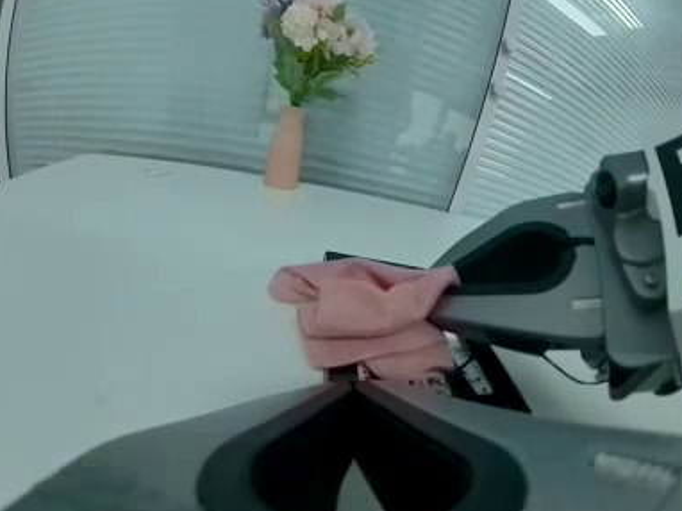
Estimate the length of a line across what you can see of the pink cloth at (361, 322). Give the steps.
Physical span ≈ 6.1 cm
Opposite edges: (359, 362), (365, 260)
Span in the image = √((365 − 359)² + (362 − 260)²) = 102 px
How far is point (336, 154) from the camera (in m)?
0.51
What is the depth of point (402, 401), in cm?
9.1
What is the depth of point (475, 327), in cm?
12.7
